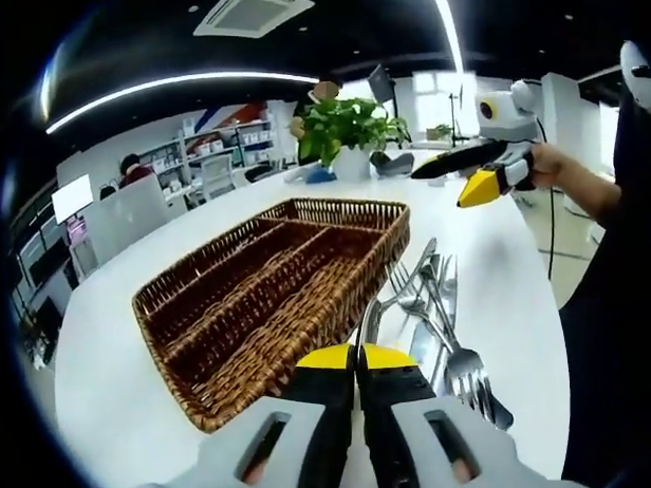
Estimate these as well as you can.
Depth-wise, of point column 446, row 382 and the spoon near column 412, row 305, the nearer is point column 446, row 382.
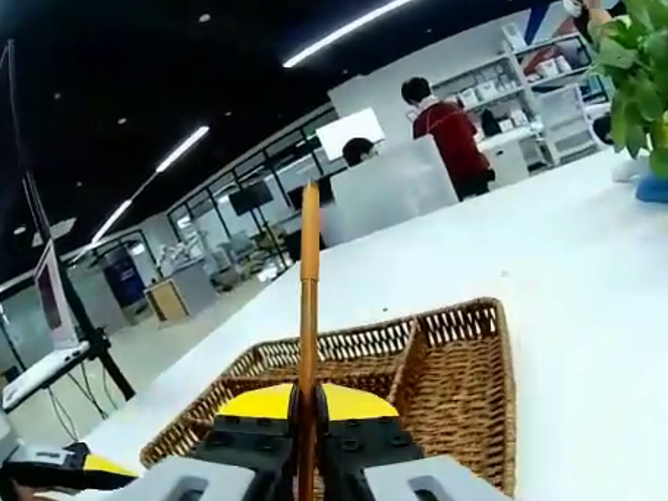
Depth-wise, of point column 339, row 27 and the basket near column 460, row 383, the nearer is the basket near column 460, row 383.
